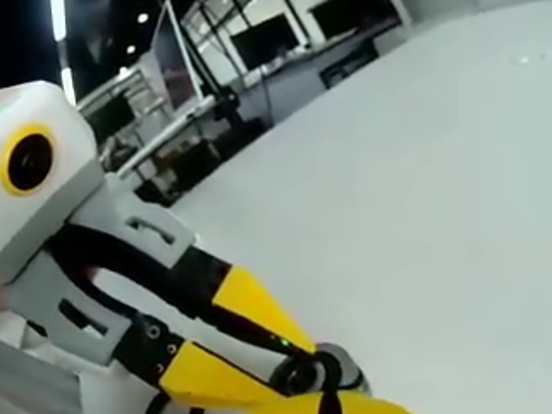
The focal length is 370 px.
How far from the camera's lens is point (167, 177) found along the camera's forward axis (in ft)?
11.84

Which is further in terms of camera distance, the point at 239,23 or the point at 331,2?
the point at 239,23

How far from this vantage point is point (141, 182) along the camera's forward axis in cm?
355.5

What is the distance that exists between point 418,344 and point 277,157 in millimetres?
406

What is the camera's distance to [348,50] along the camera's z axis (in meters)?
1.98

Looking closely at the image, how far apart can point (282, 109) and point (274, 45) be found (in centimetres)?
61.6

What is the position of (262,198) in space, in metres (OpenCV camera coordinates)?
(-0.016, -0.010, 0.410)

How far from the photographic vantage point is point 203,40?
4632mm

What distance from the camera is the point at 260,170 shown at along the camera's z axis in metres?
0.51

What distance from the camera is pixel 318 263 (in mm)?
240

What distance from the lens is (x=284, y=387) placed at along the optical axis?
140 mm

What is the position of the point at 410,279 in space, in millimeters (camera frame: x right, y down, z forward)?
(70, 38, 180)

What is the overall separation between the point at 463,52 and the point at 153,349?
2.074ft

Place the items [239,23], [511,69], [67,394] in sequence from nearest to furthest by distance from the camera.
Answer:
[67,394], [511,69], [239,23]

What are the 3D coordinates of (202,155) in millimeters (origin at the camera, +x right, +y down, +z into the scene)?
(-668, -458, 3208)

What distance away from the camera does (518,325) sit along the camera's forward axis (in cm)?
12.0

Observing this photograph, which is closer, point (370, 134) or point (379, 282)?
point (379, 282)

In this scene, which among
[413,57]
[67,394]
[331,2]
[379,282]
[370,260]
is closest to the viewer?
[379,282]

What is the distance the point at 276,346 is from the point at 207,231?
10.80 inches

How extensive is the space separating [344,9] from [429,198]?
10.040ft

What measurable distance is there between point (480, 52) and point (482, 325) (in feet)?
1.71

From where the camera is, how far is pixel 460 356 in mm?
125

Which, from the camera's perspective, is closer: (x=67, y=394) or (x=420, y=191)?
(x=420, y=191)
